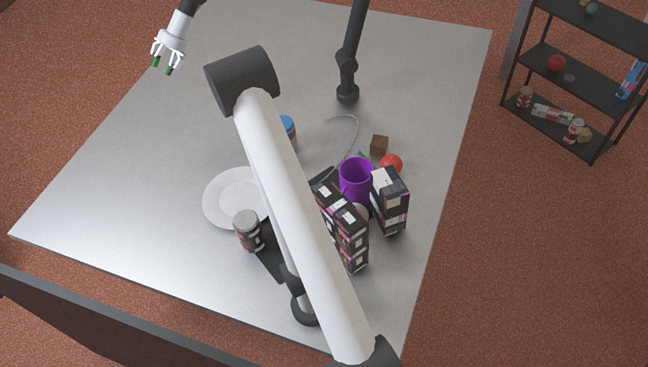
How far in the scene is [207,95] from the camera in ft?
5.348

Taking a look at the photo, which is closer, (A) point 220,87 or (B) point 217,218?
(A) point 220,87

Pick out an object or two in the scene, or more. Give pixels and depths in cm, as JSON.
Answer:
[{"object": "can", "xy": [249, 231], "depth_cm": 116.5}, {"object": "block", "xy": [379, 145], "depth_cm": 138.6}, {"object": "mug", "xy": [355, 174], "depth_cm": 134.8}]

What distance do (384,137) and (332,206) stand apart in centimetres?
40.6

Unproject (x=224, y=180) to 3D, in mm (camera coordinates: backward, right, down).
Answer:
(-1394, -293, -8)

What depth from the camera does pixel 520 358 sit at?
1.759m

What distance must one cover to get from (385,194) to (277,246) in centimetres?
33.4

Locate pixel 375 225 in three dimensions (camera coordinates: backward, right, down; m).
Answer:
(-1.285, 0.140, 0.113)

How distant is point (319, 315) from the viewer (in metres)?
0.610

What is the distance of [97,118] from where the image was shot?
2.666 metres

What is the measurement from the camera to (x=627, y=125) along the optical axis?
218.0 centimetres

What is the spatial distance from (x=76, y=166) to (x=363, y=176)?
899 millimetres

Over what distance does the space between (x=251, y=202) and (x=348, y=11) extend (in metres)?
0.929

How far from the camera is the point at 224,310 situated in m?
1.175

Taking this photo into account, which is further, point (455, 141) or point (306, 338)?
point (455, 141)

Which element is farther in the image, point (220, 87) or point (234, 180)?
point (234, 180)

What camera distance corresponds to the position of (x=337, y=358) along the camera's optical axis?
603mm

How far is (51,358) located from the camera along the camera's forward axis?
188.6 centimetres
